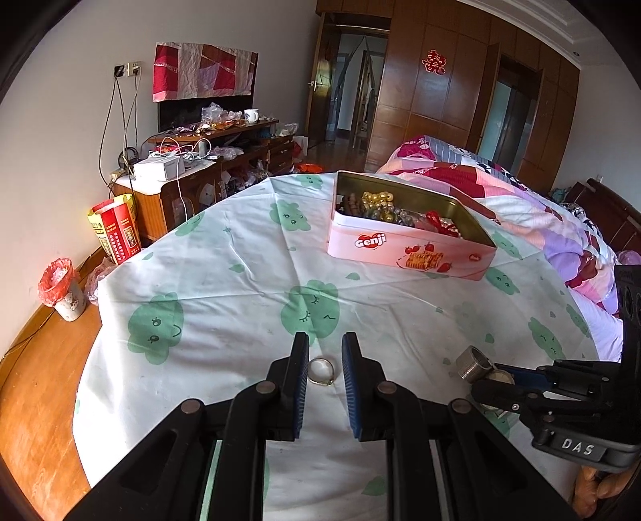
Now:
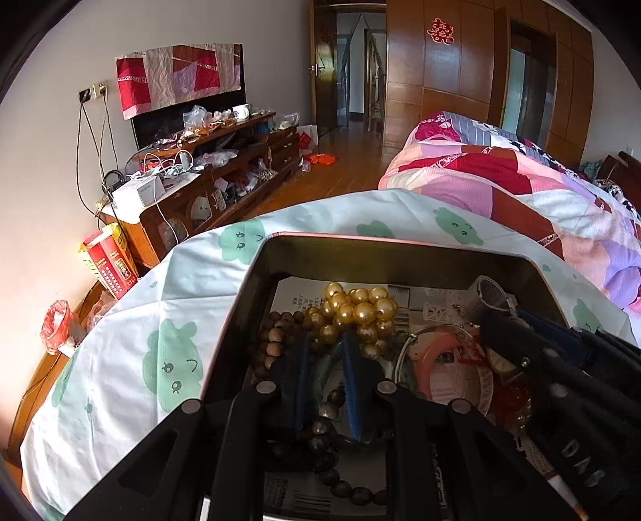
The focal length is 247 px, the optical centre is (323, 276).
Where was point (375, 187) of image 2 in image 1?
hidden
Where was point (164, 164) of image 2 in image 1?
[181, 148]
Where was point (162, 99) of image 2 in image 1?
[187, 90]
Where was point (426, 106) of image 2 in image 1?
[410, 129]
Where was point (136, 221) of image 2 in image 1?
[156, 192]
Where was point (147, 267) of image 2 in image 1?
[151, 240]
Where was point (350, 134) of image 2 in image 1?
[335, 149]
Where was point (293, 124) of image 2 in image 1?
[290, 133]
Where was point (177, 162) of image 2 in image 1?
[195, 149]
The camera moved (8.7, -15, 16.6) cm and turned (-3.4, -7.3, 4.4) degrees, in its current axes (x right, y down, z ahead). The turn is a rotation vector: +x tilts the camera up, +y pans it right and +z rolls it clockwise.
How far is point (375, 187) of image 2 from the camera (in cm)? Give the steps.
In image 1: hidden, so can't triangulate
Depth by eye ≈ 172.7 cm
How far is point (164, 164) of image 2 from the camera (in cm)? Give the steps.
In image 1: (181, 148)
Lens distortion: too large to triangulate
Depth by eye ≈ 91.3 cm
